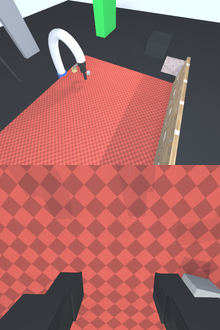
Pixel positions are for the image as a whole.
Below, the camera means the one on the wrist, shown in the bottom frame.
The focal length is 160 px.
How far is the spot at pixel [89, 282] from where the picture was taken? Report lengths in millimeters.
~185 millimeters
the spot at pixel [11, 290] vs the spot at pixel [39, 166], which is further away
the spot at pixel [11, 290]
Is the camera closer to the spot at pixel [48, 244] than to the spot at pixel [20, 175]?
no
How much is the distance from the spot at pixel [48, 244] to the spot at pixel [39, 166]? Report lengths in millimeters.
~76 millimeters
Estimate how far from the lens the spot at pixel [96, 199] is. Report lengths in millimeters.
~153 millimeters
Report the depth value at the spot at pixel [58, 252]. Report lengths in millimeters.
~173 millimeters
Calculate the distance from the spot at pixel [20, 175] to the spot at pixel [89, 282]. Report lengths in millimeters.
~130 millimeters
